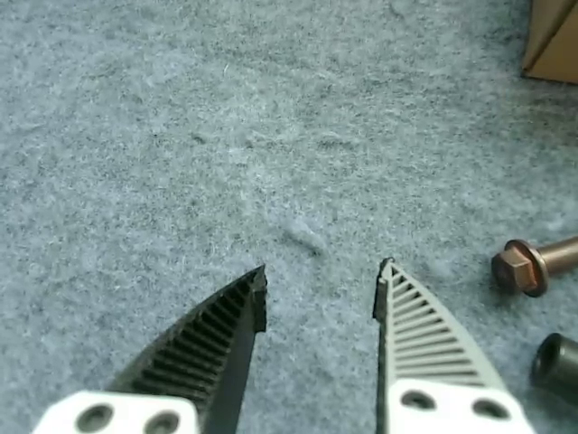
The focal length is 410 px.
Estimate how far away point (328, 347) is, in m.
0.149
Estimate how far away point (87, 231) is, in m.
0.179
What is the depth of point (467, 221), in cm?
15.8
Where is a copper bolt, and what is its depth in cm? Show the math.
Position in the image: (525, 267)
Edge pixels: (534, 247), (536, 296)
Apparent span = √((536 - 534)² + (296 - 247)²) = 49 px
Physical span ≈ 1.6 cm
Depth = focal length · physical span / apparent span = 410 · 1.6 / 49 = 13.4 cm
